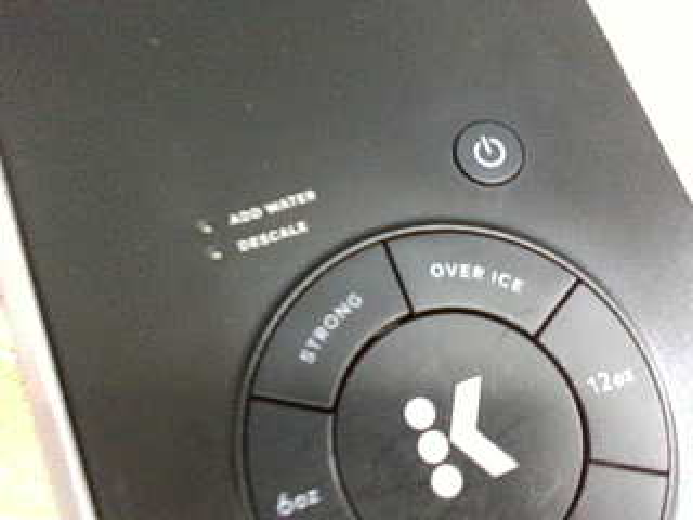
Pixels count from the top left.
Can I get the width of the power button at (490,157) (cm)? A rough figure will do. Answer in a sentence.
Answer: The power button at (490,157) has a width of 1 cm.
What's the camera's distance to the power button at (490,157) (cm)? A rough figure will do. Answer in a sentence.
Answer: In this image, the depth of the power button at (490,157) is roughly 12 cm.
